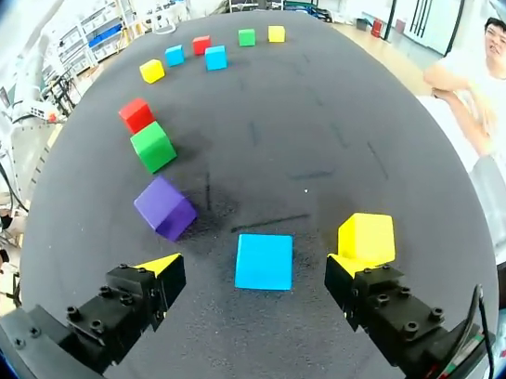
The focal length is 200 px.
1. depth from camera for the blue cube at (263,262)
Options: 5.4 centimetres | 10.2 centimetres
10.2 centimetres
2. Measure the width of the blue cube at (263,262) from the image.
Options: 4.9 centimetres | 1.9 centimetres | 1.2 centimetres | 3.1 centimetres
3.1 centimetres
